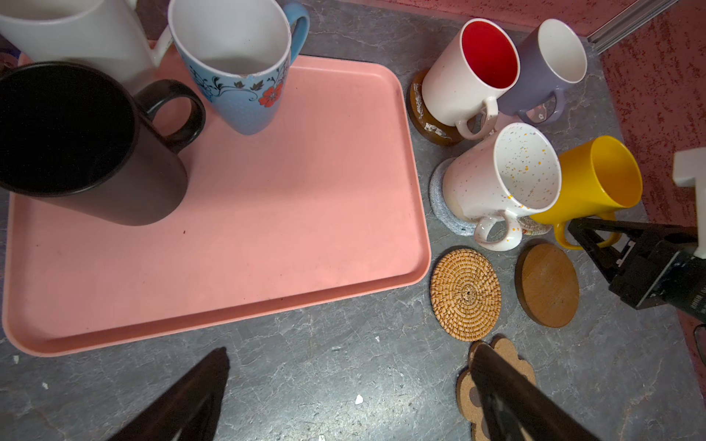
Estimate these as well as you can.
Tell me by how much the paw-print coaster at (464, 390) is farther from the camera than the point at (227, 332). Answer in inches.
2.1
Tell me by how much the point at (172, 236) is farther from the camera than the point at (222, 359). Answer in inches.
5.8
Tell me by how much the point at (530, 315) is farther from the camera than the point at (210, 402). Answer in inches.
10.2
Tell me by how much the point at (507, 251) is farther from the camera than the point at (323, 190). Answer in inches.
2.6
How far off is the point at (507, 251) from the paw-print coaster at (464, 390), in inches?
7.1
Roughly how far is the point at (222, 359) from the point at (323, 190) in the actual scene, in inches?
8.4
How far apart are the point at (530, 315) and the point at (227, 332) in real space, point to point, in inches?
15.0
